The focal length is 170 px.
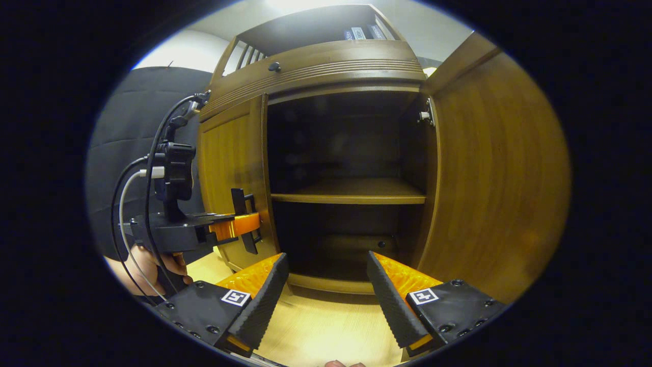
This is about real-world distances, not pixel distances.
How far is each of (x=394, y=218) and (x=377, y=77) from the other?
558mm

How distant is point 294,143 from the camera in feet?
2.039

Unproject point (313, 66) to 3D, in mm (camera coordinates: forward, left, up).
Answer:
(227, 27, 261)

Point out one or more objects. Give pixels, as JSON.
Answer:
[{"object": "pale tabletop", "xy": [326, 331]}]

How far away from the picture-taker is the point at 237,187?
298 millimetres

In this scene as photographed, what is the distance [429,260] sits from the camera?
0.208 m

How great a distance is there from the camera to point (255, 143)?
0.843 ft

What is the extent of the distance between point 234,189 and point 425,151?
1.134 ft

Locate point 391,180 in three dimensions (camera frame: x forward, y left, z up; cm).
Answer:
(44.8, -18.8, 2.3)

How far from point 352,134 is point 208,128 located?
476mm

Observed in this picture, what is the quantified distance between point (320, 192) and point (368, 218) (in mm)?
374

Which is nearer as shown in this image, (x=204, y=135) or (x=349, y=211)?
(x=204, y=135)

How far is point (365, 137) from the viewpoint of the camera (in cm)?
56.0

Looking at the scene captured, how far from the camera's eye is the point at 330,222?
66.4cm

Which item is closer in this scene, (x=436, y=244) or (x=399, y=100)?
(x=436, y=244)

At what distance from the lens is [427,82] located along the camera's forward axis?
0.166m

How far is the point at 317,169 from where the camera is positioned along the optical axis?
0.627 metres

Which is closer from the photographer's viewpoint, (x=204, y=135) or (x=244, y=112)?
(x=244, y=112)
